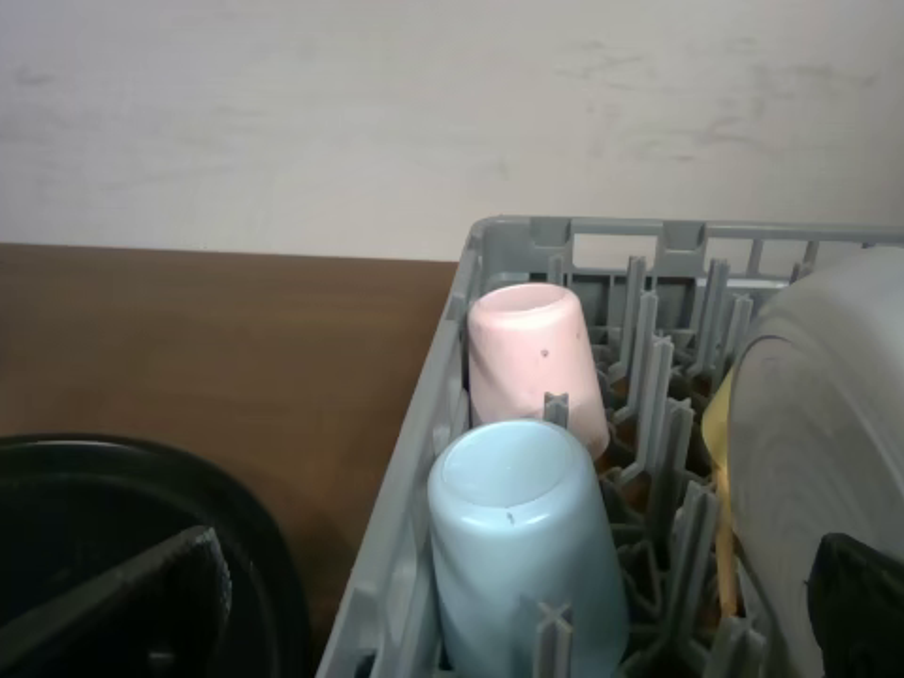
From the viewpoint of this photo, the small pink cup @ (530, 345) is two hundred ninety-one millimetres away.
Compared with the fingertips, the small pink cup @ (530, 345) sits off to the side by six millimetres right.
